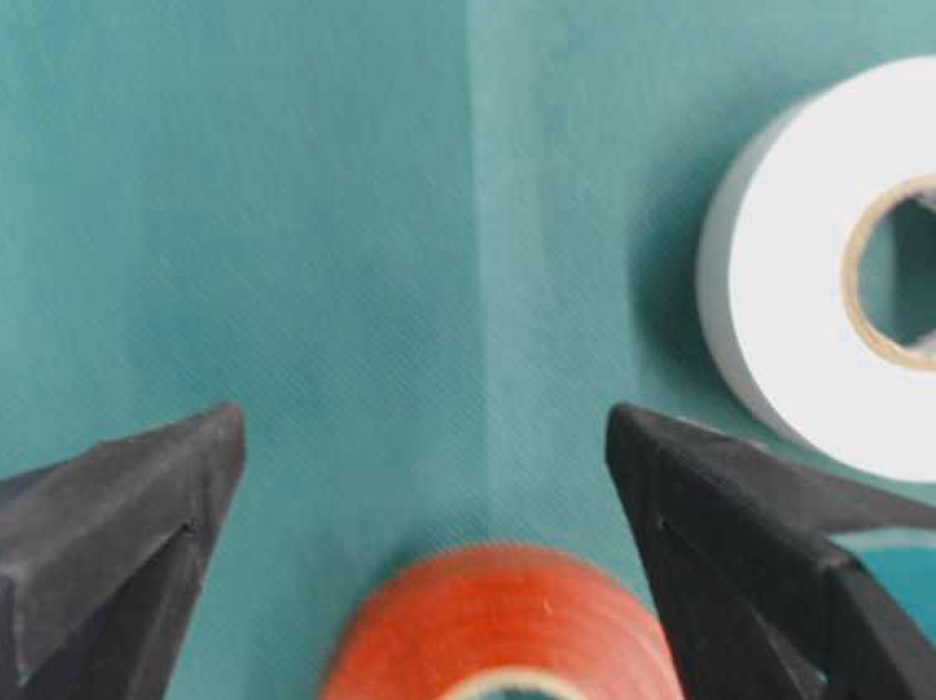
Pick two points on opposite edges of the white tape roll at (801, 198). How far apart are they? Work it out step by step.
Physical size ≈ 6.1 cm
Edge pixels: (816, 97), (816, 447)
Size in the image = 447 − 97 = 350 px
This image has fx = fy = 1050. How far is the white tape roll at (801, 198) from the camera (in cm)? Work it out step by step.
Distance = focal length × physical size ÷ size in the image = 1050 × 6.1 ÷ 350 = 18.3 cm
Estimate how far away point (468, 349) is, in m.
0.199
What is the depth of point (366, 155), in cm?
19.5
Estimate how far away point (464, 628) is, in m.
0.185
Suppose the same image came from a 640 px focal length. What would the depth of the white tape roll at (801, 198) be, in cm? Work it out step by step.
Distance = focal length × physical size ÷ size in the image = 640 × 6.1 ÷ 350 = 11.2 cm
